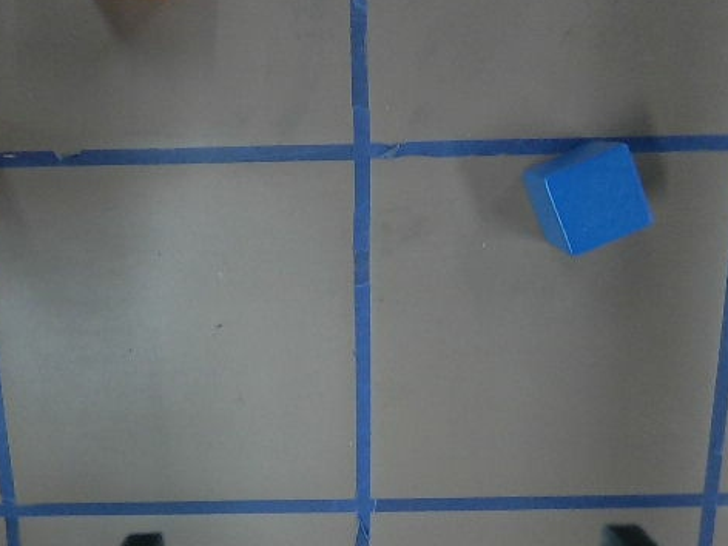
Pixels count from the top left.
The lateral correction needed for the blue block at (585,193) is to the right.
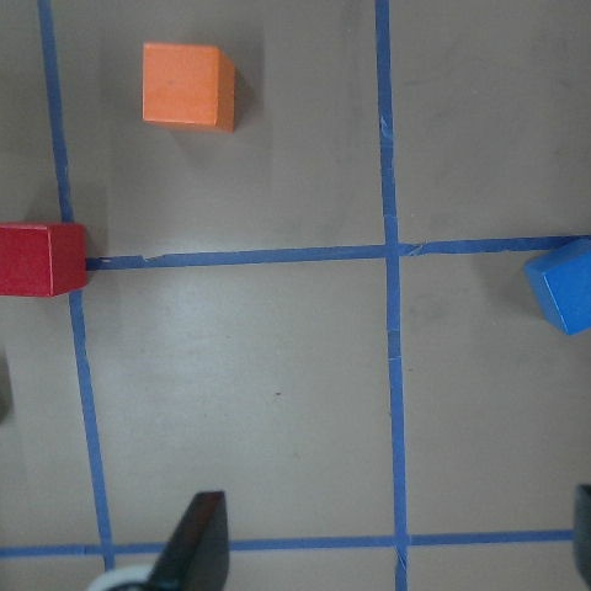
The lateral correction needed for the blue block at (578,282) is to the right.
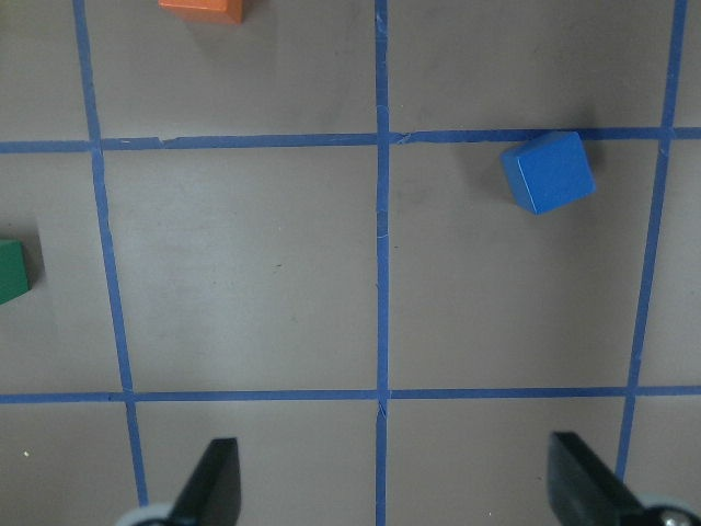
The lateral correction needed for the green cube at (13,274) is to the left.
